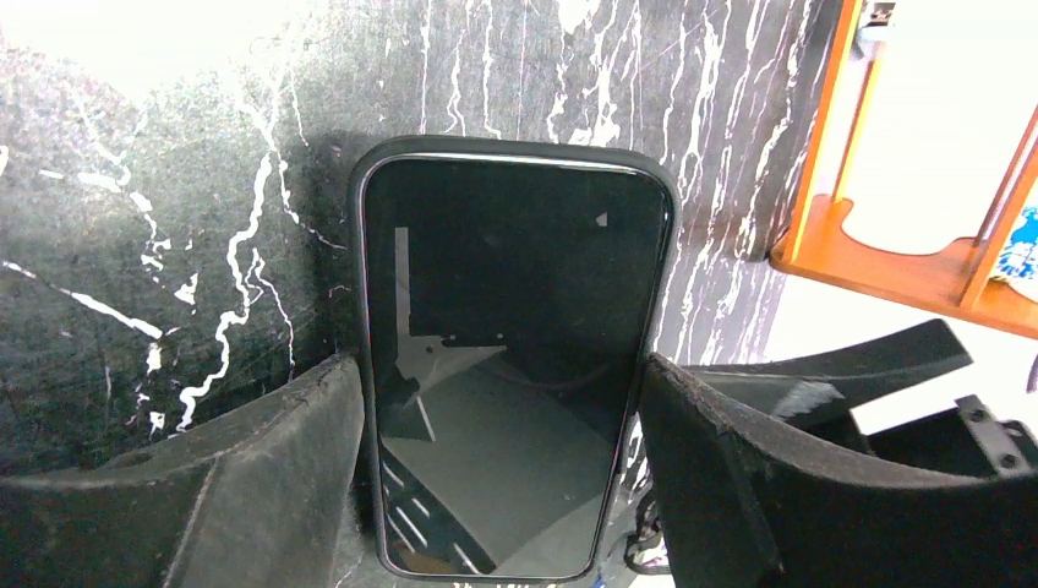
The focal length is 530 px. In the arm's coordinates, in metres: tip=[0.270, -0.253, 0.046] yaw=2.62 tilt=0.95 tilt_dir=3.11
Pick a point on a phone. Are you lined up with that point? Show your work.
Phone: at (513, 232)
Going straight down, the gripper lands at: (501, 362)
Gap right in the picture ≈ -0.008 m, ignoring height (the point only appears right of the landing spot because of the viewpoint)
Gap up in the picture ≈ 0.044 m
Picture right, in the arm's axes = (cos(yaw), sin(yaw)) = (cos(2.62), sin(2.62)) = (-0.867, 0.498)
Picture up, in the arm's axes = (-sin(yaw), cos(yaw)) = (-0.498, -0.867)
Move = gap right * picture right + gap up * picture up = -0.008 * (-0.867, 0.498) + 0.044 * (-0.498, -0.867) = (-0.015, -0.042) m
New position = tip + move = (0.270, -0.253) + (-0.015, -0.042) = (0.255, -0.295) m
Length of the move = sqrt((-0.015)^2 + (-0.042)^2) = 0.045 m
Lined up (within 0.02 m)? 0.045 >= 0.02, so no
